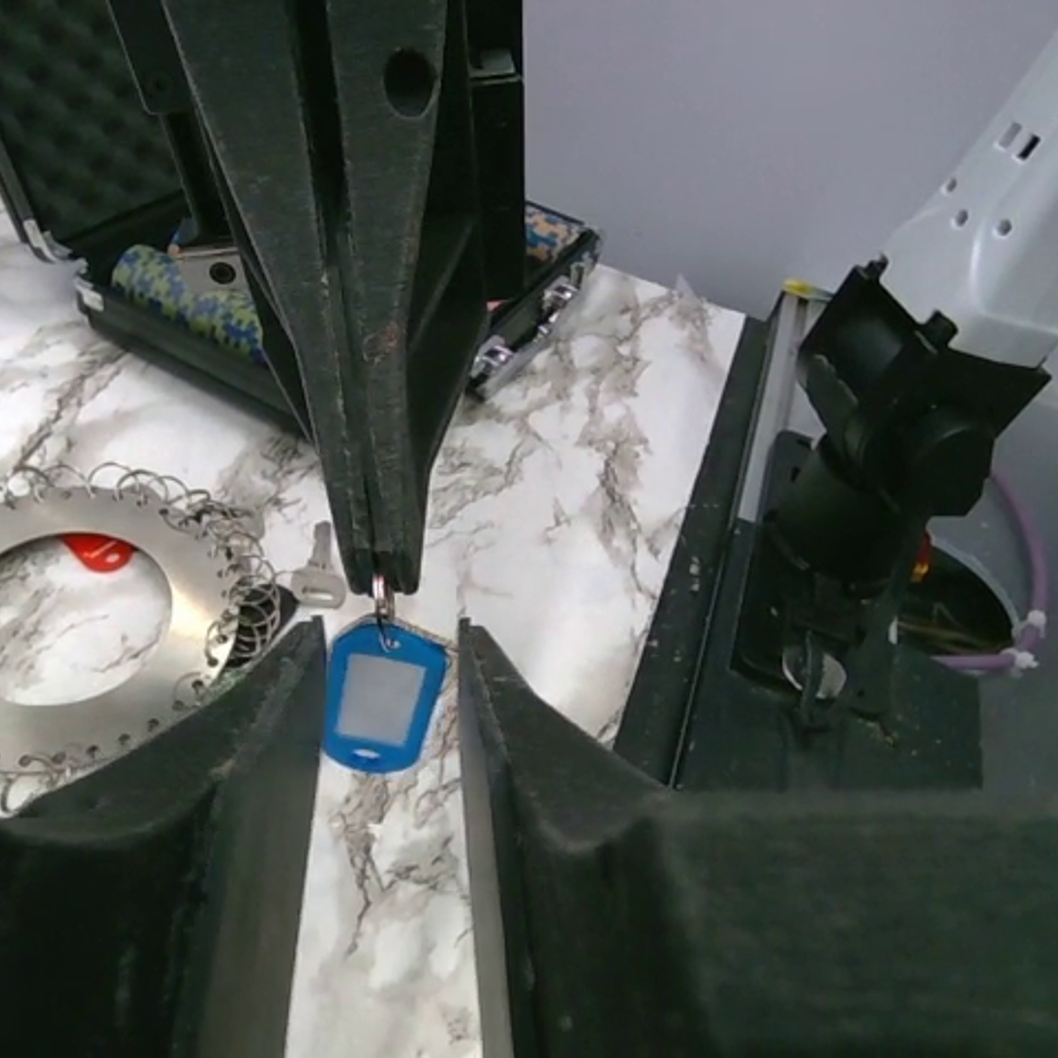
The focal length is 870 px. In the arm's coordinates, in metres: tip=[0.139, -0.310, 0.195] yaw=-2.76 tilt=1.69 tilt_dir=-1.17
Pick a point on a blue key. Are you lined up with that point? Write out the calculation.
Blue key: pixel (384, 702)
Going straight down, the gripper lands at: (387, 661)
Offset right in the picture ≈ 0.001 m
Offset up in the picture ≈ -0.004 m
Picture right, in the arm's axes = (cos(yaw), sin(yaw)) = (cos(-2.76), sin(-2.76)) = (-0.928, -0.372)
Picture up, in the arm's axes = (-sin(yaw), cos(yaw)) = (0.372, -0.928)
Move = offset right × picture right + offset up × picture up = 0.001 × (-0.928, -0.372) + (-0.004) × (0.372, -0.928) = (-0.002, 0.003) m
New position = tip + move = (0.139, -0.310) + (-0.002, 0.003) = (0.137, -0.307) m
Distance to move = √((-0.002)² + 0.003²) = 0.004 m
Lined up (within 0.02 m)? 0.004 < 0.02, so yes
